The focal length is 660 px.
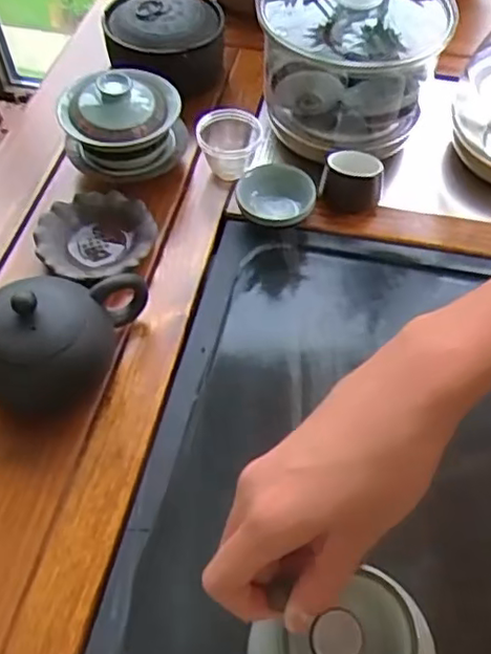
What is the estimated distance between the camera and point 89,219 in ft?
1.789

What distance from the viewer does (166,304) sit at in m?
0.506

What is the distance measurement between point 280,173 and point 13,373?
0.880 feet

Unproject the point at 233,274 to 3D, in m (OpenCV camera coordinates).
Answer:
(-0.010, -0.042, 0.529)

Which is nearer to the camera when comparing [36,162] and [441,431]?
[441,431]

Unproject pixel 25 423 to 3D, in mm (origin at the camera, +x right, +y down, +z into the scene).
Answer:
(-145, 64, 442)

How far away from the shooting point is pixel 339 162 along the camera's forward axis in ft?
1.812

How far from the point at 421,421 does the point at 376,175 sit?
313 millimetres

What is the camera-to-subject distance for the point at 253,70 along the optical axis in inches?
27.19

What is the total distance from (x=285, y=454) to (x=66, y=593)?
0.184m

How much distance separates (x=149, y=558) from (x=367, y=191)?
1.098ft

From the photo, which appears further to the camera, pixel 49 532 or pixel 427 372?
pixel 49 532

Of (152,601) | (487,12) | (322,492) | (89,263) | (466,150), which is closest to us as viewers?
(322,492)

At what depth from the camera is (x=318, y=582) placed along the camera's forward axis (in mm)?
290

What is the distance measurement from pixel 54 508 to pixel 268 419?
0.152 metres

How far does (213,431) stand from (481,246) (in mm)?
273

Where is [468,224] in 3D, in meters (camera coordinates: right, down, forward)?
(0.188, -0.086, 0.552)

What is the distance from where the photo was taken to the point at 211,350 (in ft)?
1.592

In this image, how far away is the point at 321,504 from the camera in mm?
272

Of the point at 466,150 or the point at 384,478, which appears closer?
the point at 384,478

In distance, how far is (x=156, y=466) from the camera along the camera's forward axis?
1.427 ft

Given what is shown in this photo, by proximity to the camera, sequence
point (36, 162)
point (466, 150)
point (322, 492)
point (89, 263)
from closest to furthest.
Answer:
point (322, 492)
point (89, 263)
point (466, 150)
point (36, 162)

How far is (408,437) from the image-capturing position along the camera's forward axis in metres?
0.274
